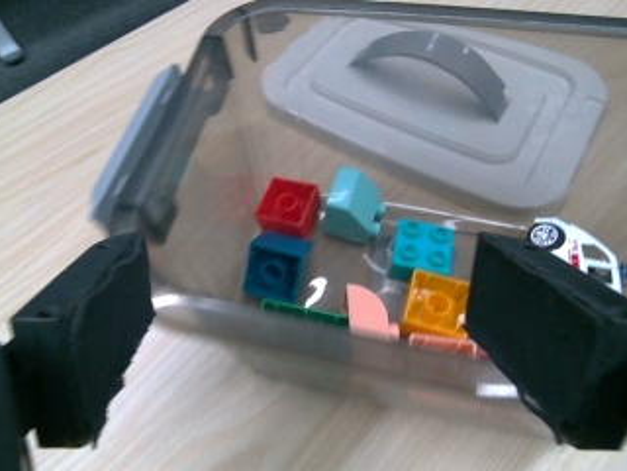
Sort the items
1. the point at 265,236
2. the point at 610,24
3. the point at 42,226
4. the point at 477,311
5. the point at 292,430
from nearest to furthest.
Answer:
the point at 477,311 < the point at 610,24 < the point at 292,430 < the point at 265,236 < the point at 42,226

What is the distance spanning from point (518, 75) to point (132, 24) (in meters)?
1.530

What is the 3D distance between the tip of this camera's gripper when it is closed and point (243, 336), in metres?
0.029

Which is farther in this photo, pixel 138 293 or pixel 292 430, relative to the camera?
pixel 292 430

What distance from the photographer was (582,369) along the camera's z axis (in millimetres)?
71

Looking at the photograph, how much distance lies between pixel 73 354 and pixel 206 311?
60mm

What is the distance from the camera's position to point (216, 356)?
242mm

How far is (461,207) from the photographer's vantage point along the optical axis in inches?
11.54

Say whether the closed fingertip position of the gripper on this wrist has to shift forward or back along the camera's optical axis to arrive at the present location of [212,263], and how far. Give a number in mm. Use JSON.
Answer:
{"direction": "forward", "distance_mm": 96}

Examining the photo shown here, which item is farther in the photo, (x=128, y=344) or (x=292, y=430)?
(x=292, y=430)

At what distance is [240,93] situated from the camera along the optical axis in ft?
0.705

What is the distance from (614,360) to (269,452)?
18.9 cm

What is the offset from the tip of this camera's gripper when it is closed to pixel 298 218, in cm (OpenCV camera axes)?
(-0.8, -1.8, 14.9)

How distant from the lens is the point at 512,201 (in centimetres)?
29.0

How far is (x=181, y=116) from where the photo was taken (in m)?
0.169

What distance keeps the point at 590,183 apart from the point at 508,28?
0.543 ft

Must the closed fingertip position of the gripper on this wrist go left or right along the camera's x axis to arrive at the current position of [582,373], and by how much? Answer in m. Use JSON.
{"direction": "right", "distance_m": 0.044}

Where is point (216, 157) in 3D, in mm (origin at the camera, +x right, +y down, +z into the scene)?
(-47, -37, 202)

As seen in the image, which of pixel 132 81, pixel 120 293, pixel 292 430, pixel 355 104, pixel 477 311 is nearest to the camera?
pixel 120 293

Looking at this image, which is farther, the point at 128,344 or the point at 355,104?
the point at 355,104

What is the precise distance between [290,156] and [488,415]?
0.683ft

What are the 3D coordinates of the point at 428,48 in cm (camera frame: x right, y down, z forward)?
(8.0, -13.3, 30.9)

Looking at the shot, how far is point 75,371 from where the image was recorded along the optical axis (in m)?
0.062

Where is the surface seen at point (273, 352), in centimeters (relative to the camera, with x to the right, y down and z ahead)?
(-1.2, 3.3, 12.1)

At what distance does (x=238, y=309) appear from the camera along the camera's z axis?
12.2 cm

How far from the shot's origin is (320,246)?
27.9 cm

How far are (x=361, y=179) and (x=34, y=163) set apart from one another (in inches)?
10.06
